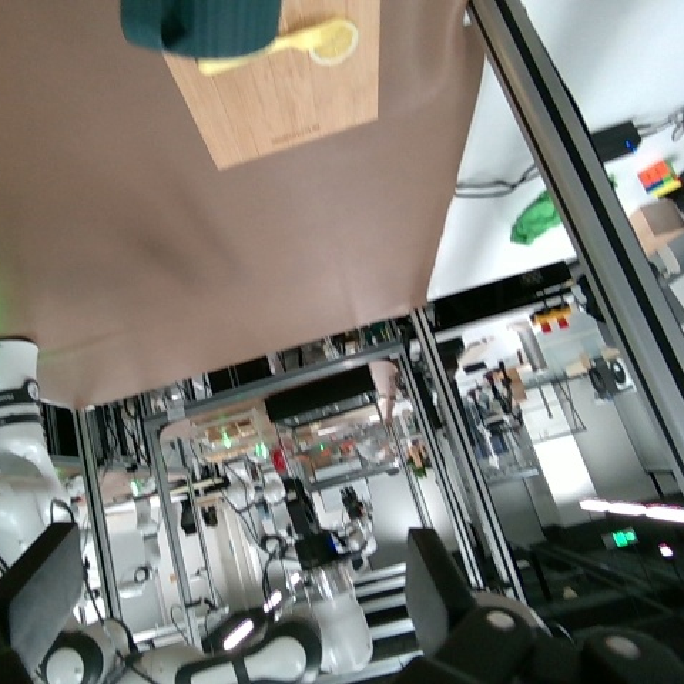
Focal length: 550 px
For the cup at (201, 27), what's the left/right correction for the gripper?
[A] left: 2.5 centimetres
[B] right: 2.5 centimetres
[A] left: 2.5 centimetres
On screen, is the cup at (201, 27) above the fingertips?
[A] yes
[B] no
[A] yes
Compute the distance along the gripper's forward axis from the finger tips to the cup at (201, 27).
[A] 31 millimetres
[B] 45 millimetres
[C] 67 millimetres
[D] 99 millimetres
[D] 99 millimetres
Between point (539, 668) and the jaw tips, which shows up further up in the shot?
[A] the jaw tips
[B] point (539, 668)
[A] the jaw tips
